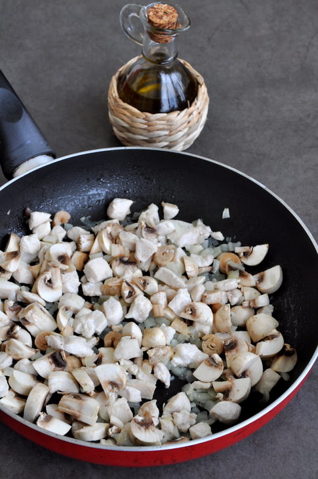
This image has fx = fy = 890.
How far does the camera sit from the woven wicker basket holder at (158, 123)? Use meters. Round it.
0.83 meters.
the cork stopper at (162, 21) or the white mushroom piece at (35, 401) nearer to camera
The white mushroom piece.
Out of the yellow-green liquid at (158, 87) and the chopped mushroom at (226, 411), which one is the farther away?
The yellow-green liquid.
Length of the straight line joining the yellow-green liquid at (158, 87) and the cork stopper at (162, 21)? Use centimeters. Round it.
7 centimeters.
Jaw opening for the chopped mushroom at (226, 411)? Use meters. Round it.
0.02 meters.
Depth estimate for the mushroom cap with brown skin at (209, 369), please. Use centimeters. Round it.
71 centimeters.
